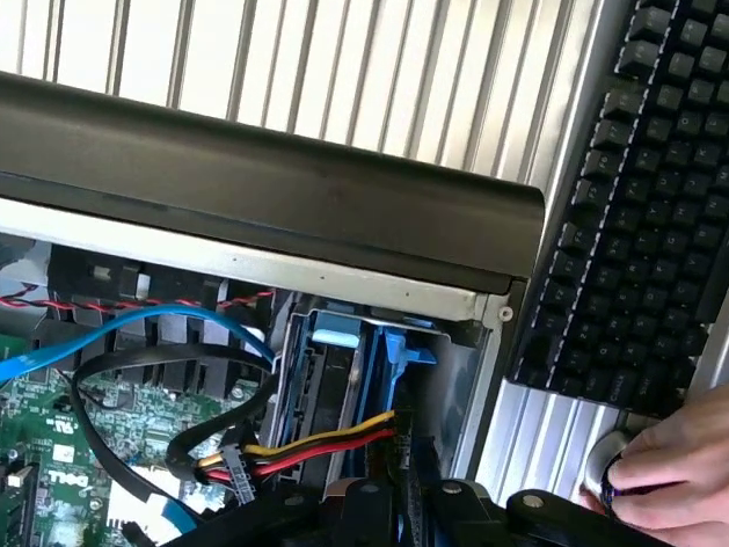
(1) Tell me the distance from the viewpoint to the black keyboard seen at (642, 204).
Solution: About 291 millimetres
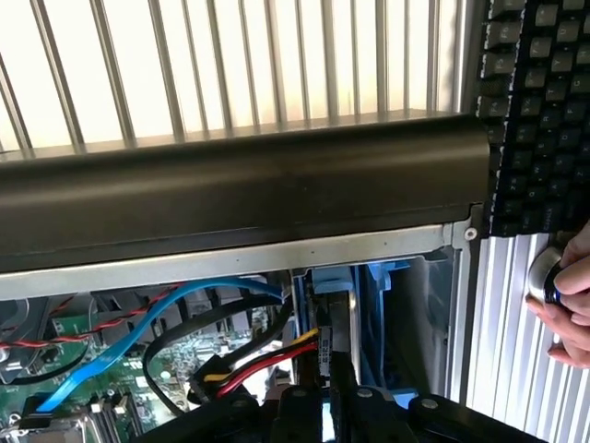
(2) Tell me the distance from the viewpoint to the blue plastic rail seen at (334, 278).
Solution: About 155 millimetres
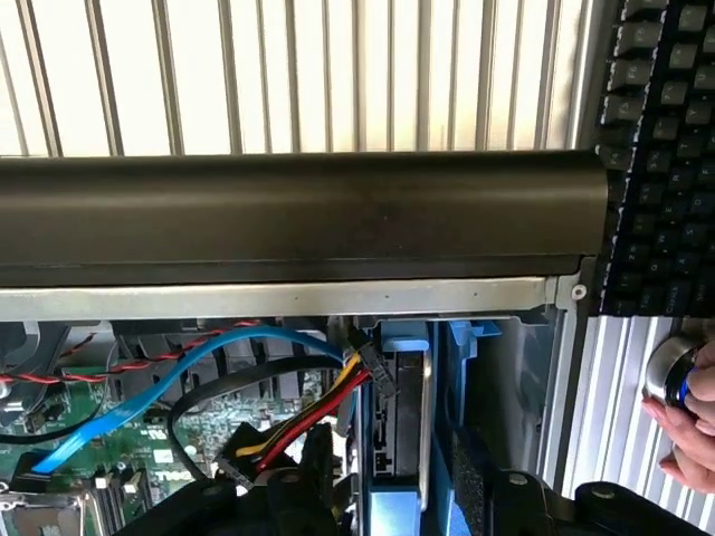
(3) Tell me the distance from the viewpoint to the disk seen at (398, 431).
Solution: About 174 millimetres
